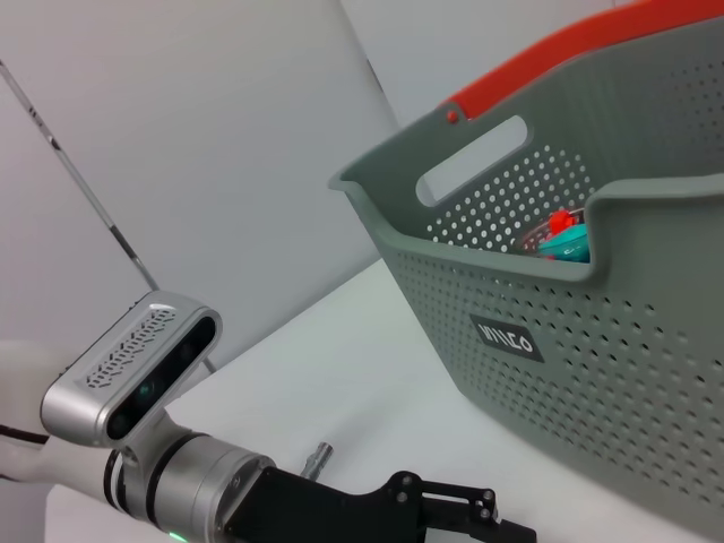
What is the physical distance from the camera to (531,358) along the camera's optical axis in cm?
34.9

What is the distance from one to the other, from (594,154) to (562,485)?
28.3cm

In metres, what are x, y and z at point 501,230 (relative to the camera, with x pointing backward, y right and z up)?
(-0.554, 0.107, 0.036)

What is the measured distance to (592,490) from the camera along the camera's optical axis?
386 mm

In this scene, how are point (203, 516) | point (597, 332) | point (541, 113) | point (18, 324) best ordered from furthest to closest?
point (18, 324) → point (541, 113) → point (203, 516) → point (597, 332)

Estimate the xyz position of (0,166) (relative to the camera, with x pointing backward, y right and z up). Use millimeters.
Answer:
(-751, -401, 117)

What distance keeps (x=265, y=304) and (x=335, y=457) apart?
37.9 cm

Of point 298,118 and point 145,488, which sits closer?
point 145,488

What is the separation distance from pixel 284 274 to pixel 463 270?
0.564m

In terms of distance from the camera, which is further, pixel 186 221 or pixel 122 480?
pixel 186 221

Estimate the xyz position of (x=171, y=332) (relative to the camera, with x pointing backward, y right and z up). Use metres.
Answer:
(-0.364, -0.105, -0.030)

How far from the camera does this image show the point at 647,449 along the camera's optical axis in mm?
308

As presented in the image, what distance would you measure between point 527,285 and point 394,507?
143mm

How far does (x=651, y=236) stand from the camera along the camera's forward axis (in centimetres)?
22.4

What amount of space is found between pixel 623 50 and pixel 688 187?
1.165 ft

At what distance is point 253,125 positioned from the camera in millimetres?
843

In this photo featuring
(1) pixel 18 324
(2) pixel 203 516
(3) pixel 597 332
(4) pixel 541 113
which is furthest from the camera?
(1) pixel 18 324

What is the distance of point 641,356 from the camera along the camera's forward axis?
27.1 centimetres

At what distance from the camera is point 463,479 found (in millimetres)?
449

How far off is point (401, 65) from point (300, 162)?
0.174m

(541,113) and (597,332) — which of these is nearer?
(597,332)

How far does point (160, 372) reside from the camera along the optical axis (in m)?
0.352

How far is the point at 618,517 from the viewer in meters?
0.362
